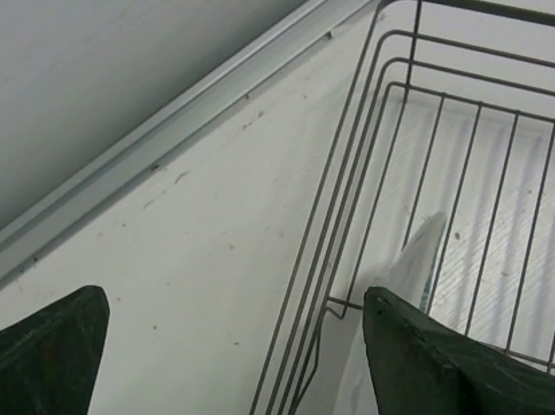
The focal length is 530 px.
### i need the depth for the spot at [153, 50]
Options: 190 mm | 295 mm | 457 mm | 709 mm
457 mm

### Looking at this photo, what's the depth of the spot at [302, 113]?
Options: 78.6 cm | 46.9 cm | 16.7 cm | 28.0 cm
46.9 cm

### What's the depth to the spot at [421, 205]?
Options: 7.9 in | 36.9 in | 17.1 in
17.1 in

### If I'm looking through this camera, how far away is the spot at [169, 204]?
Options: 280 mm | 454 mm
454 mm

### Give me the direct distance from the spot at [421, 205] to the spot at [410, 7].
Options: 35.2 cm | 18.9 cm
18.9 cm

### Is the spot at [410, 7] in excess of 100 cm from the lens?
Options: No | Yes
No

